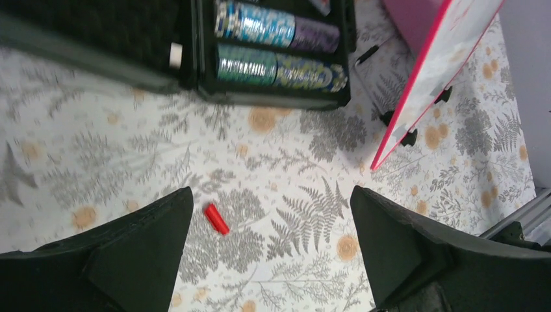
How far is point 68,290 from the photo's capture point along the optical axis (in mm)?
61

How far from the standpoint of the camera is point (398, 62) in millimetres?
519

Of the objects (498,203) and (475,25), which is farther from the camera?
(498,203)

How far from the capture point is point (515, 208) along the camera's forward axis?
2.217ft

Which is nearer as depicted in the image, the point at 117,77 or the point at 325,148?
the point at 117,77

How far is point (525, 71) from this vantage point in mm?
723

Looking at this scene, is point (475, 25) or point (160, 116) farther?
point (475, 25)

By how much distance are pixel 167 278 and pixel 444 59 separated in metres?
0.356

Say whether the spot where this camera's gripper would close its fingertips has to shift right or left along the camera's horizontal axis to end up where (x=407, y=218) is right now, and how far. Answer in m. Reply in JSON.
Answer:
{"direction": "right", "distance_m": 0.048}

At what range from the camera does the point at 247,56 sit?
31.0 centimetres

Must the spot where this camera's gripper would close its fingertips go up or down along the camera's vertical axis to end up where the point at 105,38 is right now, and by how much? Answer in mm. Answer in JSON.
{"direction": "up", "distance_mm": 113}

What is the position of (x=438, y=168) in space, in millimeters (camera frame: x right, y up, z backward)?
(322, -18, -551)

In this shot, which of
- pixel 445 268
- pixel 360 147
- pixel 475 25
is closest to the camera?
pixel 445 268

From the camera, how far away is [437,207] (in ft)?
1.775

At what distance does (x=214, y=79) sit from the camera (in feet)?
0.986

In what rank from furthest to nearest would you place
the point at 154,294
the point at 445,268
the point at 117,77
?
1. the point at 117,77
2. the point at 154,294
3. the point at 445,268

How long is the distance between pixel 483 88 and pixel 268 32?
59.1 cm

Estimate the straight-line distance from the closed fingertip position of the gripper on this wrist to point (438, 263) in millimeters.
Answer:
91

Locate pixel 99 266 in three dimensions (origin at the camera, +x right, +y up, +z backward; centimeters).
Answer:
(-4.5, -2.7, -7.1)

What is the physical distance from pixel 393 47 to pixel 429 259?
53.0 centimetres

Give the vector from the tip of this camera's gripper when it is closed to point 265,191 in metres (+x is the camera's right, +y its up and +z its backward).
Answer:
(-0.013, -0.025, -0.229)

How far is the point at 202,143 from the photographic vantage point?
0.345m

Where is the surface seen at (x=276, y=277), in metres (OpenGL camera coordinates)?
(-0.001, -0.160, -0.377)

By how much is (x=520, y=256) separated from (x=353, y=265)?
41.5 centimetres

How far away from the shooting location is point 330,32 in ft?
1.185

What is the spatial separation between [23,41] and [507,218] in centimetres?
88.3

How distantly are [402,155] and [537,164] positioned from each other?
556 millimetres
